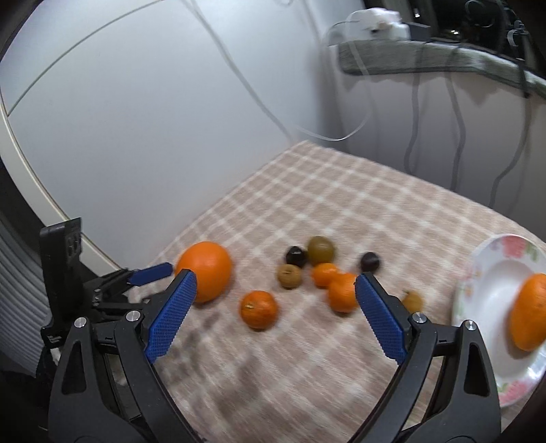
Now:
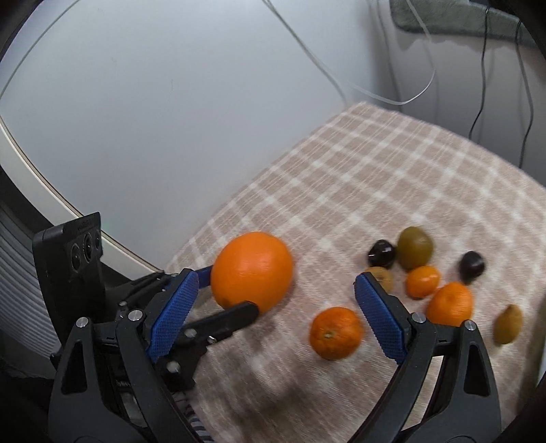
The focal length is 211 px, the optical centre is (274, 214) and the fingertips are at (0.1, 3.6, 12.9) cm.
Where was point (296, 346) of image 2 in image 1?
[234, 323]
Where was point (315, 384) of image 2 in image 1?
[248, 350]
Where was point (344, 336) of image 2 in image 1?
[261, 308]
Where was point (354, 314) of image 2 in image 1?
[270, 295]
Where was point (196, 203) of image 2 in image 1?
[165, 224]
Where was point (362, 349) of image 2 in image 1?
[280, 323]
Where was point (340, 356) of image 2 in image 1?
[264, 328]
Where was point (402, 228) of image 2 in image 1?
[310, 238]
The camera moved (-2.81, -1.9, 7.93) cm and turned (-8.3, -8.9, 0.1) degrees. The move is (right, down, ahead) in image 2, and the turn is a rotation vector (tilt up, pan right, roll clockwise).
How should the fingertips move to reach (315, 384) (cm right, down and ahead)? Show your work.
Same point in image 1: (248, 350)
Lens distortion: too large to triangulate
Depth by eye ~ 11.8 cm
Right of the camera ~ 3.1 cm
Down from the camera ~ 12.8 cm
Offset = (right, down, depth) - fingertips = (3.1, 12.8, 11.8) - (0.1, 3.6, 12.9) = (3.0, 9.2, -1.1) cm
Would the fingertips close on that exact spot? no
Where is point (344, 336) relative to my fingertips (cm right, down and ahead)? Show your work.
Same point in image 1: (261, 308)
Lens distortion: too large to triangulate
Depth by eye ~ 11.2 cm
Right of the camera ~ 4.4 cm
Down from the camera ~ 7.8 cm
Offset = (right, down, depth) - fingertips = (4.4, 7.8, 11.2) - (0.1, 3.6, 12.9) = (4.3, 4.2, -1.7) cm
Would the fingertips close on that exact spot? no
